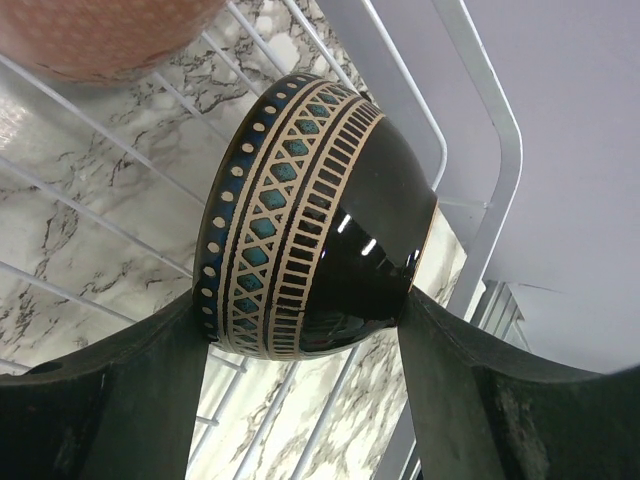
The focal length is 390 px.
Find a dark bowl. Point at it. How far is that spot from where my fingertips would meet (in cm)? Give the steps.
Where the fingertips would meet: at (306, 294), depth ≈ 14.9 cm
Dark bowl: at (321, 209), depth ≈ 10.5 cm
Forward = object depth - fingertip depth = 10.5 - 14.9 = -4.4 cm
Right of the fingertips ≈ 0.6 cm
Down from the fingertips ≈ -2.8 cm
Distance = sqrt(forward^2 + right^2 + down^2) = sqrt((-4.4)^2 + 0.6^2 + (-2.8)^2) = 5.2 cm
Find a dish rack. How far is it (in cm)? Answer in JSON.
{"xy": [398, 464], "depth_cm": 15.2}
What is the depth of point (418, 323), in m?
0.12
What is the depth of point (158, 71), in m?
0.18
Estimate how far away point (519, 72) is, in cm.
23.7
